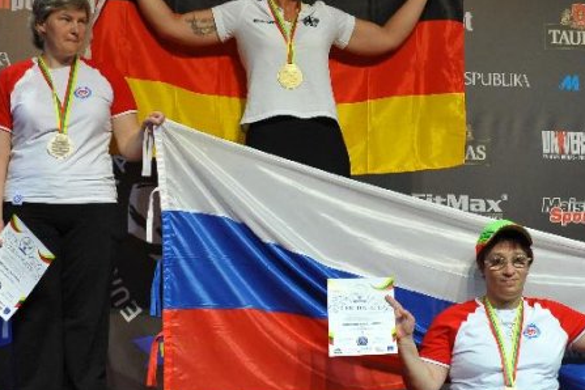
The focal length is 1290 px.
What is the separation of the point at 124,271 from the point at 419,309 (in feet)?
4.47

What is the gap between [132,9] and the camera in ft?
15.8

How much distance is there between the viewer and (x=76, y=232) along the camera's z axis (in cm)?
421

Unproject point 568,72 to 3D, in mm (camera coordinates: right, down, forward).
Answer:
(1179, -522, 5516)

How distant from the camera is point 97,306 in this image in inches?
167

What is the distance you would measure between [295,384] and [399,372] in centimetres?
35

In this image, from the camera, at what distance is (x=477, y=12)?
18.0 ft

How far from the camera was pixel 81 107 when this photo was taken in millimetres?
4291

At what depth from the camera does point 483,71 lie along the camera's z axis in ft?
17.9

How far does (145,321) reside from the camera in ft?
16.7

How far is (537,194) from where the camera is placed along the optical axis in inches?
213

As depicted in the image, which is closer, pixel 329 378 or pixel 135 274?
pixel 329 378

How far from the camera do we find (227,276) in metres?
4.18

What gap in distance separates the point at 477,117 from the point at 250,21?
48.1 inches

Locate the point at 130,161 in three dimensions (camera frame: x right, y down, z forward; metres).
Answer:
(-0.64, -0.13, 5.05)

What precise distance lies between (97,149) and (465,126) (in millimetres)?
1533

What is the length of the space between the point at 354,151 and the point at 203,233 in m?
0.97

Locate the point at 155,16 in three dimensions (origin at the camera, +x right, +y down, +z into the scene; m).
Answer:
(-0.51, -0.66, 4.75)

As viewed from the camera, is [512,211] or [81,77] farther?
[512,211]

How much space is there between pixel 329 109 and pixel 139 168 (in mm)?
894

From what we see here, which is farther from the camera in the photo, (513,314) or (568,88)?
(568,88)
